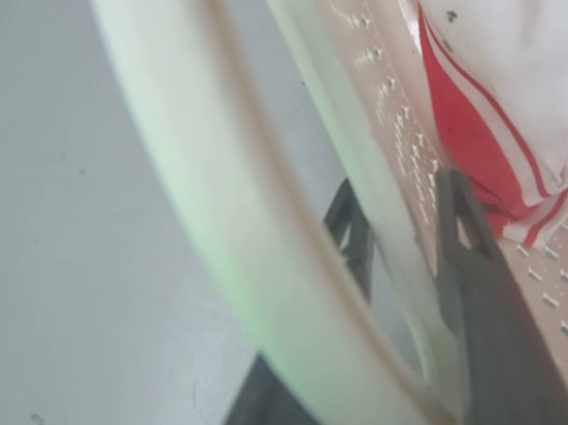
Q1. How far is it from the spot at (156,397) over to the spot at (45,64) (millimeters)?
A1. 285 mm

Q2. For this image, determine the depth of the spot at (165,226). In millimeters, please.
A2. 438 mm

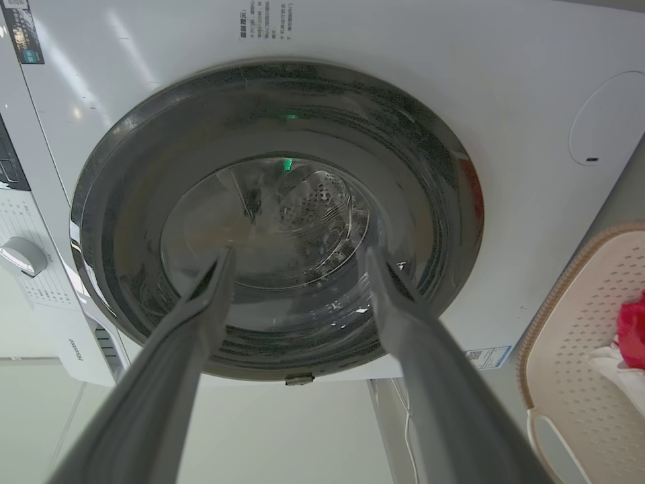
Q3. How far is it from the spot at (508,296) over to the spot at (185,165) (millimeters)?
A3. 569 mm

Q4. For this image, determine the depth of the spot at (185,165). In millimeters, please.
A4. 326 mm

